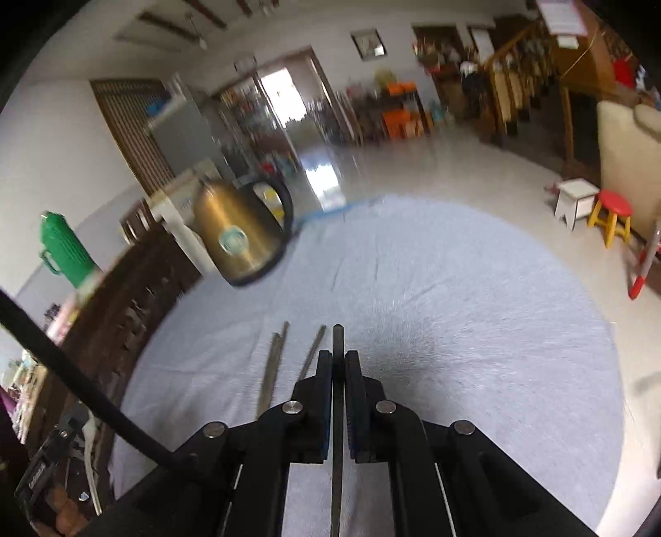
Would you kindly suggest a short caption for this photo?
Gripper reaching over a cloth-covered table
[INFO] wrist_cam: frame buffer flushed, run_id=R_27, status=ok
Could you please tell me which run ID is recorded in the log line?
The recorded run ID is R_27.
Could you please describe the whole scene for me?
A black gripper reaches over a round surface covered in pale grey-blue cloth, with thin dark sticks near its jaws and a gold-coloured kettle towards the far side. Around it is a home interior with a shiny pale floor, dark carved wooden furniture, a green jug-like container and small stools. A wooden staircase and a bright doorway are visible in the background.
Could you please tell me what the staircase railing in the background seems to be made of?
Wood
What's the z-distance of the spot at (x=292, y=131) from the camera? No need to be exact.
3.83 metres, roughly.
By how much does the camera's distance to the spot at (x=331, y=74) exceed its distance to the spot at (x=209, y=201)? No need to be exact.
The spot at (x=331, y=74) is farther by 2.56 metres.
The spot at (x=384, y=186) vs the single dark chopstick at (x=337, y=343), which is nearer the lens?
The single dark chopstick at (x=337, y=343) is closer.
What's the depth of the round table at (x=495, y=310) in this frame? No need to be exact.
About 0.26 metres.
